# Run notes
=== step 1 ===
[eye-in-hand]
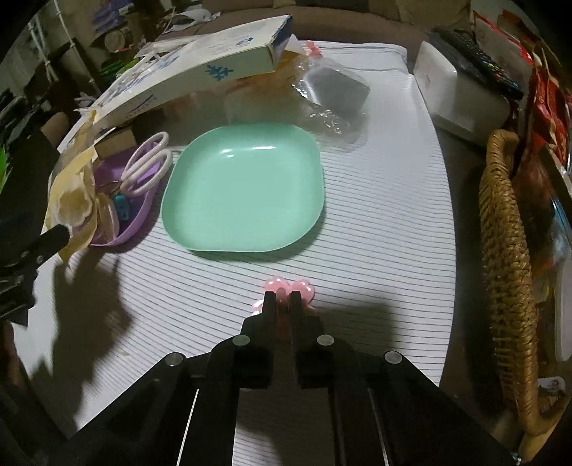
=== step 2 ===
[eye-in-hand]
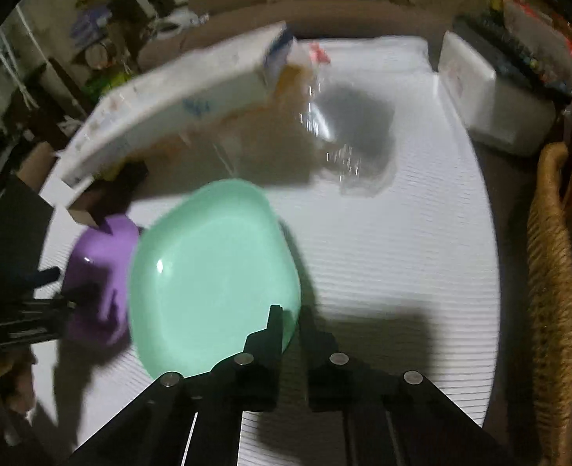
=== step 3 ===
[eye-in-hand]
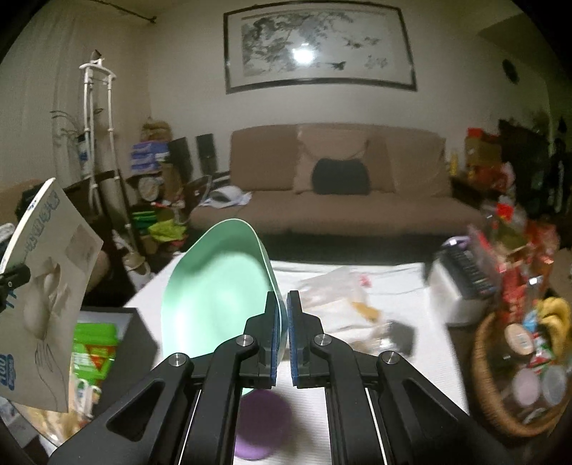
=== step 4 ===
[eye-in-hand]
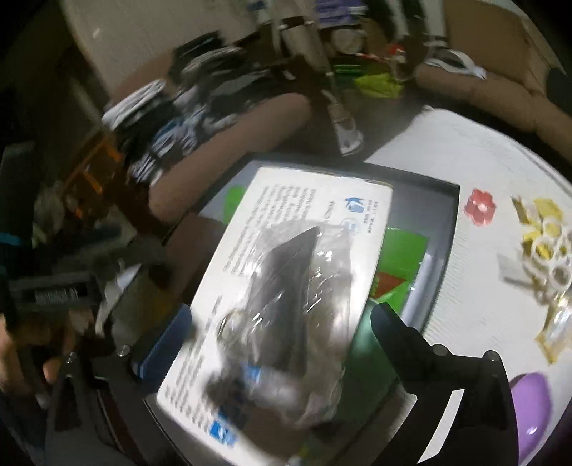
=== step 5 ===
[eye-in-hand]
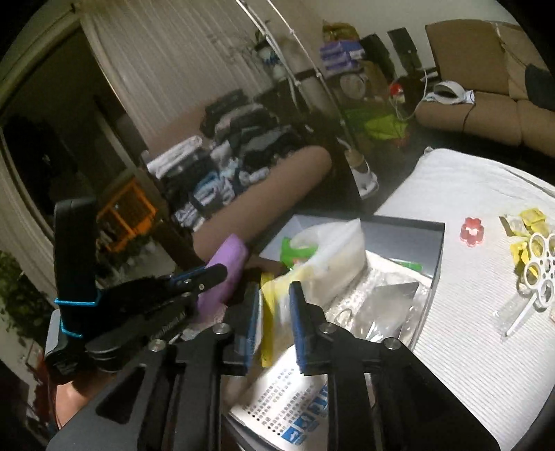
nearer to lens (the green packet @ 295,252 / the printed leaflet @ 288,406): The printed leaflet.
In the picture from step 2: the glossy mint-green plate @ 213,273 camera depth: 6.2 inches.
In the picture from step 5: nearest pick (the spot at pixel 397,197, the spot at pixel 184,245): The spot at pixel 397,197.
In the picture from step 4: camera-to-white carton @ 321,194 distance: 6.9 inches.
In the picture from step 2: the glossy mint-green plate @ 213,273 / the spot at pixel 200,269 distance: 0.4 inches.
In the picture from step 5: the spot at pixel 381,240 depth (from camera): 10.9 inches.
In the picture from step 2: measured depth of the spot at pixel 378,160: 7.7 inches.
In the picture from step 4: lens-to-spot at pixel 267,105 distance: 29.2 inches.
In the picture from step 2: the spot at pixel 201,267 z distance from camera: 6.4 inches.
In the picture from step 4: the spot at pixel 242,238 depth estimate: 7.0 inches.
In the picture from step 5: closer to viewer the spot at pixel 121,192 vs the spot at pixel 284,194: The spot at pixel 284,194.
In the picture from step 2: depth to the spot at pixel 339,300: 5.9 inches.
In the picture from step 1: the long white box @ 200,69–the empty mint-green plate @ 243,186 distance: 4.6 inches.
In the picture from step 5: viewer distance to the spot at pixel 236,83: 47.5 inches.
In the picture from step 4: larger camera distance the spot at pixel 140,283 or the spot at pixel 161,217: The spot at pixel 161,217.
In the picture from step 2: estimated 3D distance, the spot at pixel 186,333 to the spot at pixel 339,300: 4.2 inches.
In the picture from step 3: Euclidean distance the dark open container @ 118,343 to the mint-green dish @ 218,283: 10.4 inches.
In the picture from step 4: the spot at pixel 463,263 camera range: 8.0 inches.
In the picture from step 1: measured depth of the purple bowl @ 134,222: 6.6 inches.
